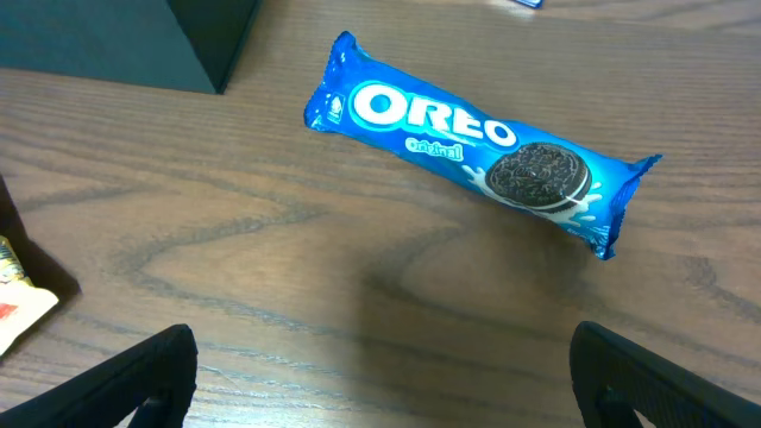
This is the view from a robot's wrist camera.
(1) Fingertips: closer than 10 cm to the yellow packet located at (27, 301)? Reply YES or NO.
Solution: NO
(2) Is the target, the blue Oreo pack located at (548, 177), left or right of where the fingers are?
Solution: right
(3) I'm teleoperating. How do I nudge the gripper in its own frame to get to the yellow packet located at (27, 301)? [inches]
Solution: left by 6.7, down by 1.8, forward by 3.1
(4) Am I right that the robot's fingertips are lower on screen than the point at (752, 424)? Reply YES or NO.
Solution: NO
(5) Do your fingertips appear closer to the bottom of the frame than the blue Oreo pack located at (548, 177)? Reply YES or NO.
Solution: YES
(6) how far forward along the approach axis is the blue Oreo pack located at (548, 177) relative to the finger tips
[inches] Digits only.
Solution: 4.1
